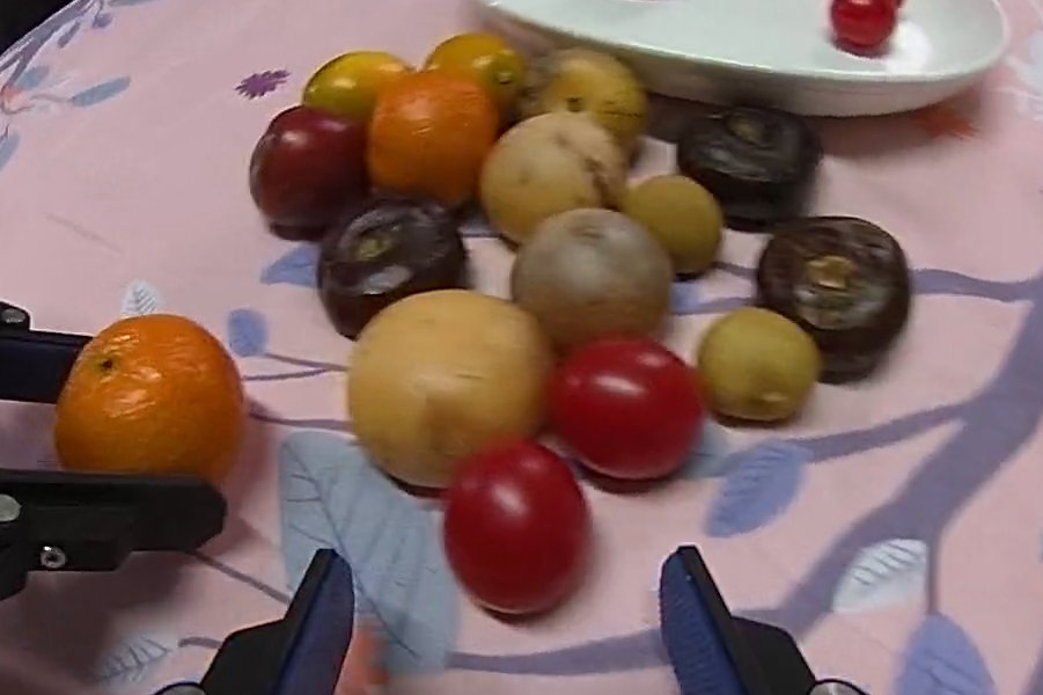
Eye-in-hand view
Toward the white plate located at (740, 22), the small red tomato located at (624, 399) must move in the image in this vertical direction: up.
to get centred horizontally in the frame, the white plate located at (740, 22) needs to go left.
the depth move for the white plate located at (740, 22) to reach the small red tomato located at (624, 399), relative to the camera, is closer
